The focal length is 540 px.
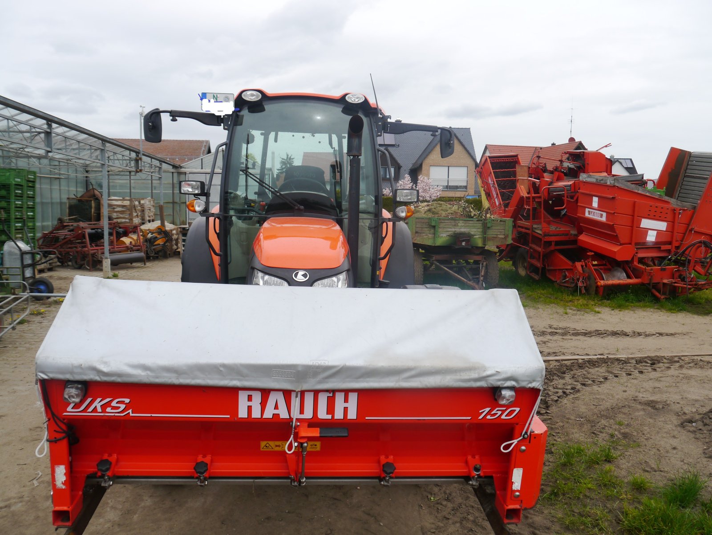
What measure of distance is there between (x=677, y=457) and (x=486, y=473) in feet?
7.33

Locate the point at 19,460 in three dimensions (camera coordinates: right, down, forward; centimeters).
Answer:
(-232, 133, 370)

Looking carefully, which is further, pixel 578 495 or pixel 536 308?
pixel 536 308

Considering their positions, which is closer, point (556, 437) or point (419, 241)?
point (556, 437)

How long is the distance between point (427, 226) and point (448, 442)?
7485mm

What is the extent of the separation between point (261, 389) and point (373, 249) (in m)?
2.23

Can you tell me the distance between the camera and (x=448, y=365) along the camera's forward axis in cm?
231

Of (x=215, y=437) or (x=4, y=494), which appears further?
(x=4, y=494)

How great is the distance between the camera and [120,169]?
1862cm

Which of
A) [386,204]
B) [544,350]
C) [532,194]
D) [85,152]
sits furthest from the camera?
[386,204]

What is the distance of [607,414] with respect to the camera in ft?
15.1

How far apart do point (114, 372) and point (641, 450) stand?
3683 mm

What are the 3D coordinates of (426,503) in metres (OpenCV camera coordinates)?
(0.45, 1.48, 3.37)

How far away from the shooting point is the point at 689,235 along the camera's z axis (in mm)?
9102

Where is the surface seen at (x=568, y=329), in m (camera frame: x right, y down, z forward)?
(3.04, 0.89, 7.70)

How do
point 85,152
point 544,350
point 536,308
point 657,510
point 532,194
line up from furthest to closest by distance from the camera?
point 85,152
point 532,194
point 536,308
point 544,350
point 657,510

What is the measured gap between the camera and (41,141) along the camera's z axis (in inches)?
500

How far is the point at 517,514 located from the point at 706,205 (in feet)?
27.9

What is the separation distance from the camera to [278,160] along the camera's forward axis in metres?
4.38

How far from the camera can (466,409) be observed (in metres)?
2.37

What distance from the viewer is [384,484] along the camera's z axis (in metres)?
2.39

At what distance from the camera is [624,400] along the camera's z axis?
194 inches

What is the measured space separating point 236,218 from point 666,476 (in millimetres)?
3600
